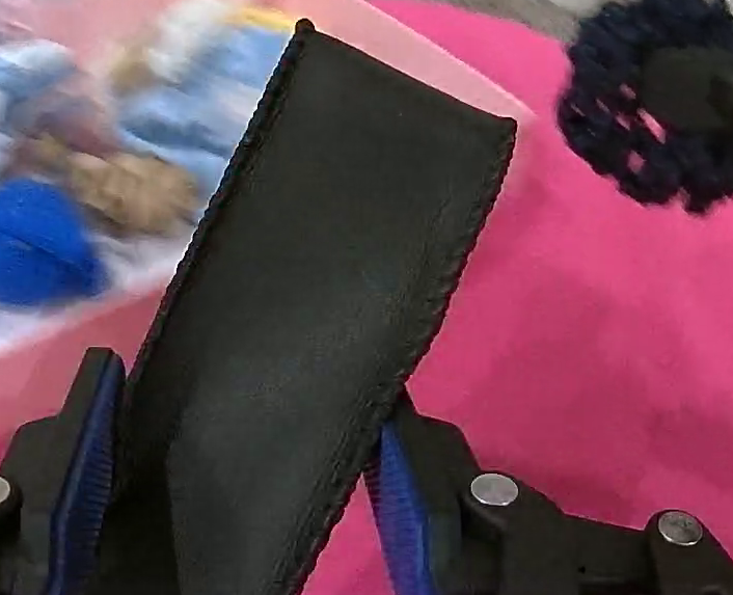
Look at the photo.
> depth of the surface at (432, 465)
9.1 centimeters
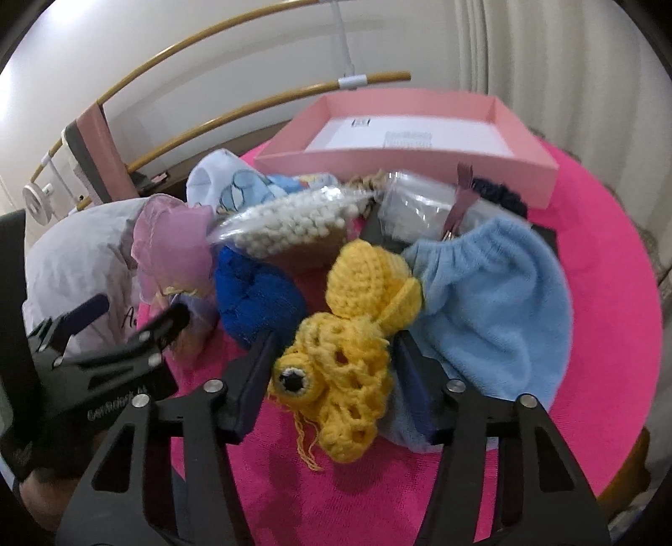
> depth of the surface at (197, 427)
5.5 centimeters
